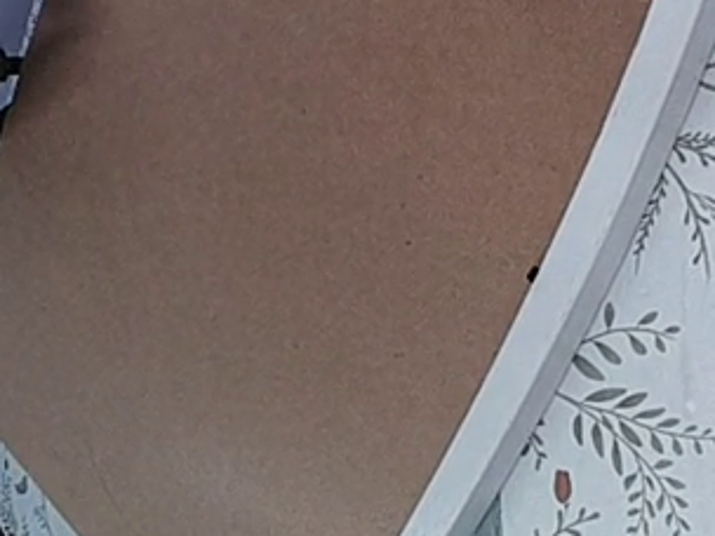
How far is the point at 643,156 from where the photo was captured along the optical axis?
0.208 m

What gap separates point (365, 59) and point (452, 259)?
0.288ft

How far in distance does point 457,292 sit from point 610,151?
0.217 feet

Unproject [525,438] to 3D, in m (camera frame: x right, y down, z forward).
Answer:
(0.051, 0.049, 0.233)

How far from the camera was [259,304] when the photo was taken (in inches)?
12.63

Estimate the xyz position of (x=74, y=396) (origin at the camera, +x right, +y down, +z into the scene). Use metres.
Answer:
(-0.163, 0.073, 0.439)

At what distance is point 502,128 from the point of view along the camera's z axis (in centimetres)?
24.6

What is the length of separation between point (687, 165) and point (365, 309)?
0.121 m

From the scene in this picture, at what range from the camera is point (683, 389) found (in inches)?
7.95

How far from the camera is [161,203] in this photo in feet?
1.273

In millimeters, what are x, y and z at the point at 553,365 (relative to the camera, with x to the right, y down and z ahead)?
(57, 27, 225)

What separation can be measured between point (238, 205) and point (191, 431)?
102mm

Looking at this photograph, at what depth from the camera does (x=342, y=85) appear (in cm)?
30.1

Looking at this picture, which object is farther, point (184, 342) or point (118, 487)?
point (118, 487)

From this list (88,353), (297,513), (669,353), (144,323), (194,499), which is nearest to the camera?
(669,353)

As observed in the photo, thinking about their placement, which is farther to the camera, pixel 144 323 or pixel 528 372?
pixel 144 323

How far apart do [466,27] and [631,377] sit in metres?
0.125

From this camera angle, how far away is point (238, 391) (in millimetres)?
326

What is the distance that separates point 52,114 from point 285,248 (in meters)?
0.281

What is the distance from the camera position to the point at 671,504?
0.651 feet

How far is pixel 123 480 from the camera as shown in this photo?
0.387 meters

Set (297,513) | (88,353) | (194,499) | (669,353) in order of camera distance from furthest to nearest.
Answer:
(88,353), (194,499), (297,513), (669,353)

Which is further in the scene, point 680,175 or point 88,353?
point 88,353
